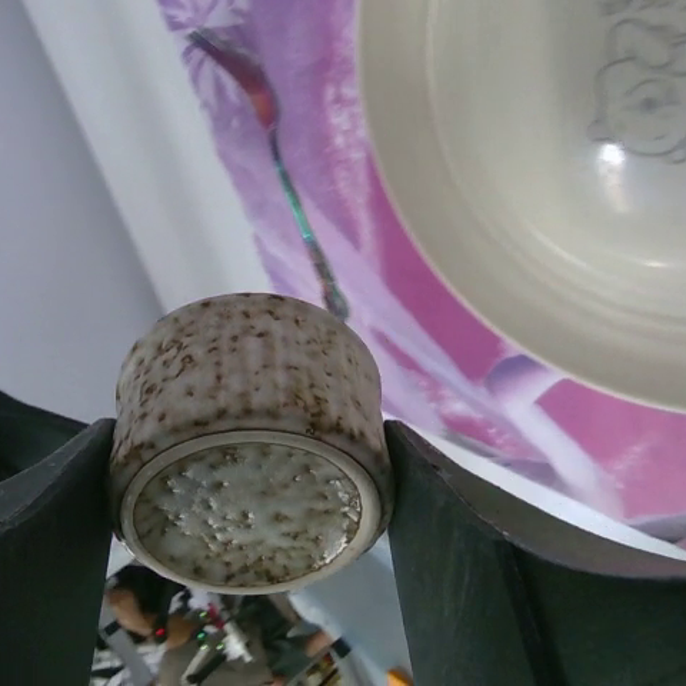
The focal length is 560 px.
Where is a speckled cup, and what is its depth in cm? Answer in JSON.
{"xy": [252, 486], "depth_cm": 11.9}
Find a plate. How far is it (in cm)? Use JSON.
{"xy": [548, 135], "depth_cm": 18.9}
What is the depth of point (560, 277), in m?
0.211
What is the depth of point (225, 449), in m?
0.112
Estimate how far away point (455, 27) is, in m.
0.193
